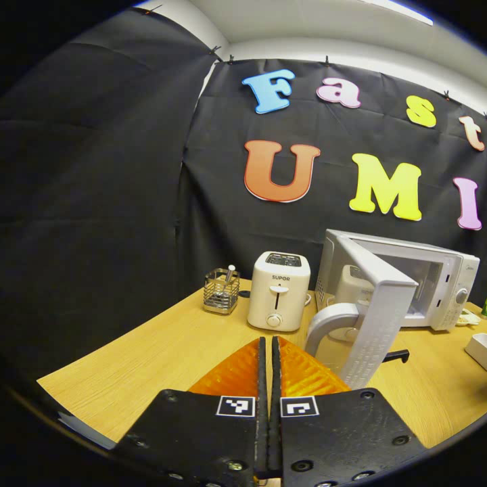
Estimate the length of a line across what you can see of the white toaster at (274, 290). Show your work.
Physical size: about 11.6 cm
Opposite edges: (252, 287), (307, 295)
Size in pixels = sqrt((307 - 252)^2 + (295 - 287)^2) = 56 px
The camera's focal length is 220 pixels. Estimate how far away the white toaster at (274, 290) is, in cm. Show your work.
Distance from the camera = focal length * physical size / size in pixels = 220 * 11.6 / 56 = 45.6 cm
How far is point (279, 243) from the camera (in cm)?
85.2
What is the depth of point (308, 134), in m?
0.812
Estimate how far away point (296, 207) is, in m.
0.840
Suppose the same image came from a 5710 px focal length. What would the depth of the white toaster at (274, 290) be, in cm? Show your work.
Distance from the camera = focal length * physical size / size in pixels = 5710 * 11.6 / 56 = 1182.8 cm
